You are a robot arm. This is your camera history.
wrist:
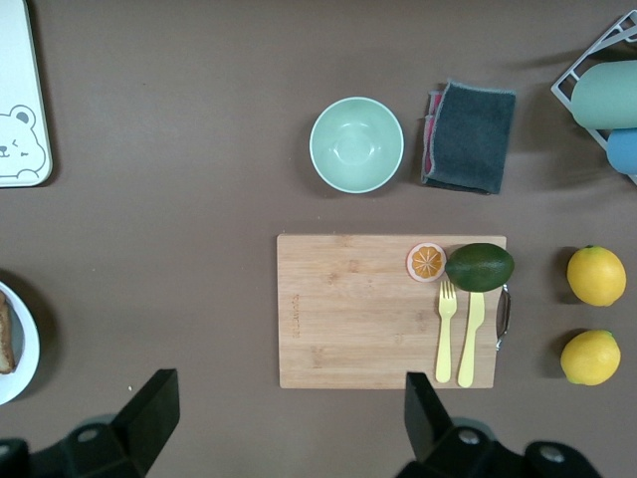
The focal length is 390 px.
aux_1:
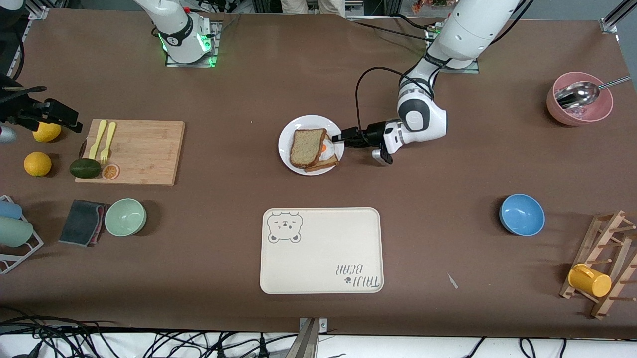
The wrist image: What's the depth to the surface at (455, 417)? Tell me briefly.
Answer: It's roughly 612 mm from the lens.
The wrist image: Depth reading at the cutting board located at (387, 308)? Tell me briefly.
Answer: 572 mm, roughly.
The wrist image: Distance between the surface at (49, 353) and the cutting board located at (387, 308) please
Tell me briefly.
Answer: Straight line: 535 mm.
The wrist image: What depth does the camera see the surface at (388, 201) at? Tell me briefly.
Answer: Estimated at 559 mm.
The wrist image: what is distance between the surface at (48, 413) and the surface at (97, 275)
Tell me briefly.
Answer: approx 253 mm
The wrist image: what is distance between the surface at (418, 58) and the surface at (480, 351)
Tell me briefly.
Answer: About 435 mm apart.
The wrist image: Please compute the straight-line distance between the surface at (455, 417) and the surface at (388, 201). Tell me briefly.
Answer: approx 362 mm
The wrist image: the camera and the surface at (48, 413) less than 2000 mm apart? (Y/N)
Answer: Y.
